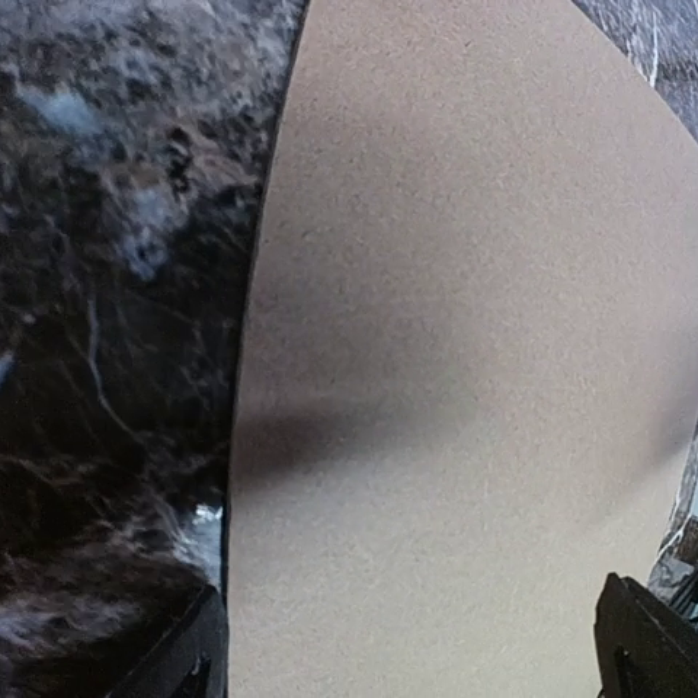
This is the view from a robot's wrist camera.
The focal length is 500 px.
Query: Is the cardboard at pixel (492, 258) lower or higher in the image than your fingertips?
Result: higher
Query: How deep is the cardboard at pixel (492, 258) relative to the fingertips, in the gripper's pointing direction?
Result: 6.5 centimeters
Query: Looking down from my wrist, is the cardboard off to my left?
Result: no
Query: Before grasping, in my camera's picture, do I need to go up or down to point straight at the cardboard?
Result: up
